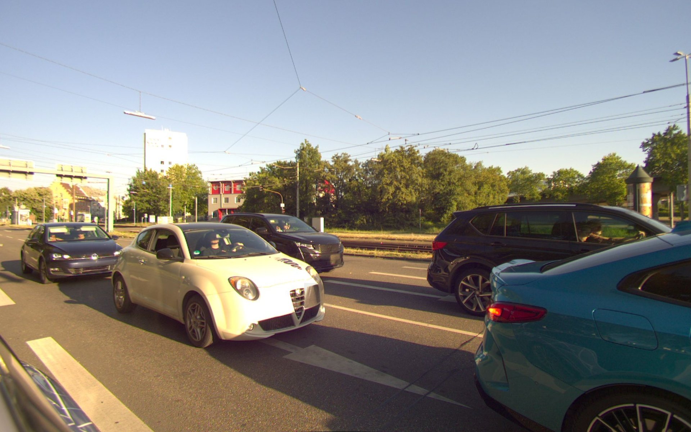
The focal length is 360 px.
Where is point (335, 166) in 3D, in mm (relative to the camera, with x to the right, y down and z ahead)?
(-655, -7196, 55302)

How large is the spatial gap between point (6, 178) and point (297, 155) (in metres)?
38.7

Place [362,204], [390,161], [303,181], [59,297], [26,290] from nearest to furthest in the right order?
[59,297] → [26,290] → [390,161] → [362,204] → [303,181]

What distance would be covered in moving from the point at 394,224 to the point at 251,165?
26354 mm

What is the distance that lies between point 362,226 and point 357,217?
1.46 metres

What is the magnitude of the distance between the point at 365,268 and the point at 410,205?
123 feet

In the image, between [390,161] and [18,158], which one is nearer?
[18,158]

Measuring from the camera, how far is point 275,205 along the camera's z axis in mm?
63035

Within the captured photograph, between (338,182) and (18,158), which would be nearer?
(18,158)

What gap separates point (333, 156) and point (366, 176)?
6.23m

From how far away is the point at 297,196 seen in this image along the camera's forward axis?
2417 inches

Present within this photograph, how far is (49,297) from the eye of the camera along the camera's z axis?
7084 millimetres

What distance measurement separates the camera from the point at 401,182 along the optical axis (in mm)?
46917

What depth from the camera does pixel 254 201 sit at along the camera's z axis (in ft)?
242

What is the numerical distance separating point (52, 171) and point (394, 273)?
38176mm

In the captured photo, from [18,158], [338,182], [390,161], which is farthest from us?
[338,182]

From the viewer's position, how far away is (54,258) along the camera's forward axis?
8.36 metres

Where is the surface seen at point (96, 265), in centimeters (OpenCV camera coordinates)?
(-595, 120, 876)

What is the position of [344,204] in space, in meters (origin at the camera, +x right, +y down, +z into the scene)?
(0.73, -1.47, 53.67)

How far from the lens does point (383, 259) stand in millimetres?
13817

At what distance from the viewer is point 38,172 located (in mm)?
33486

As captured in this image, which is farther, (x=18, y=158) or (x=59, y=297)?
(x=18, y=158)

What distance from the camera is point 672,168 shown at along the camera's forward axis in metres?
59.7
